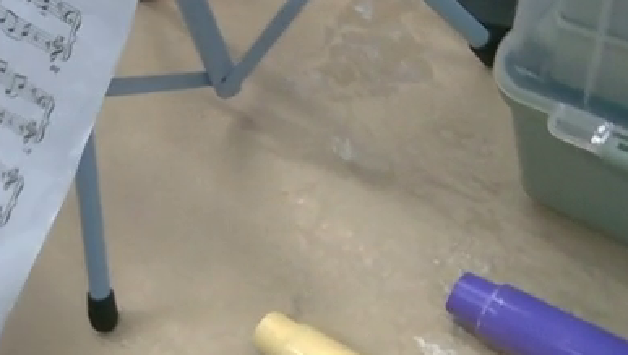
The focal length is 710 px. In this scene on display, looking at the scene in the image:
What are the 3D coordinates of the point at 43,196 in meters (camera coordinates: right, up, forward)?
(-0.117, -0.008, 0.290)

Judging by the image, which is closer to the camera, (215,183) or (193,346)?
(193,346)

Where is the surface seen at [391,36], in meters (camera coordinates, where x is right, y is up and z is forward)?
(0.054, 0.102, 0.535)

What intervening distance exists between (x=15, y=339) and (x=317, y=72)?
286 millimetres

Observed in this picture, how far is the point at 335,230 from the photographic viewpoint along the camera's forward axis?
1.469 feet

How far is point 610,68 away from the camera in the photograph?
306 millimetres

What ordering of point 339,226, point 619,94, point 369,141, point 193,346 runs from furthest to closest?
point 369,141, point 339,226, point 193,346, point 619,94

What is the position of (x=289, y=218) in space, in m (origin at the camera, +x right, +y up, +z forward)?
(-0.017, -0.027, 0.459)

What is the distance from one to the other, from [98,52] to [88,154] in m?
0.126

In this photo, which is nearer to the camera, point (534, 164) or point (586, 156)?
point (586, 156)

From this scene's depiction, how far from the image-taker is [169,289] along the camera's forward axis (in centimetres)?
44.5

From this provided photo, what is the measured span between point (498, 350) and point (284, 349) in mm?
114

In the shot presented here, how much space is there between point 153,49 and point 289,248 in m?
0.235

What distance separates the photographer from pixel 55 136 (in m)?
0.280

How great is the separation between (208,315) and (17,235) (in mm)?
160

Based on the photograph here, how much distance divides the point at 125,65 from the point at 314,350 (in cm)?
31.8

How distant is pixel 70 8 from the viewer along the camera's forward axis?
0.259 meters

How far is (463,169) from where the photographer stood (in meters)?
0.457

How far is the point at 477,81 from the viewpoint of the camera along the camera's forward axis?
495 millimetres

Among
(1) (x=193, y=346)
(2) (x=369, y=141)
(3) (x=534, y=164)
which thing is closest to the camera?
(3) (x=534, y=164)

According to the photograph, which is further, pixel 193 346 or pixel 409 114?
pixel 409 114

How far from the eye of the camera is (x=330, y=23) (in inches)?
21.89

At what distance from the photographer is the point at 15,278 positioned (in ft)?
0.992
